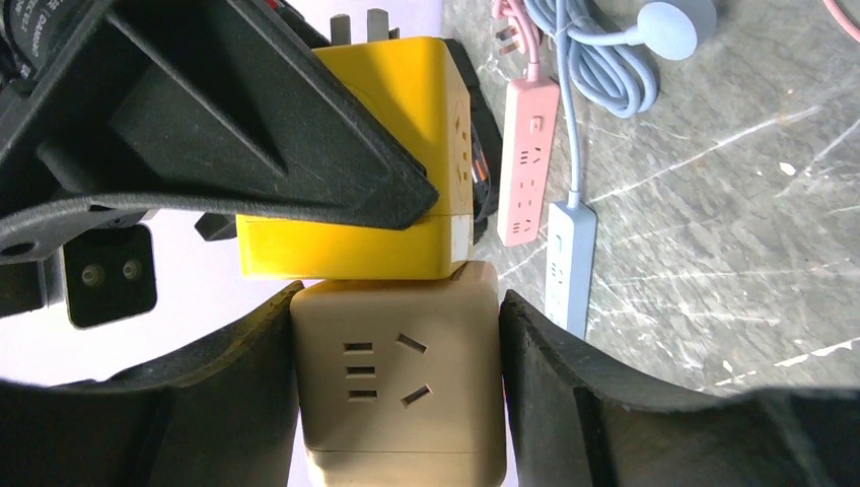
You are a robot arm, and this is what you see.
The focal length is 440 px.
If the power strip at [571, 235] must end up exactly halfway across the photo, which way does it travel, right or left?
left
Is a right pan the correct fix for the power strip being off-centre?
yes
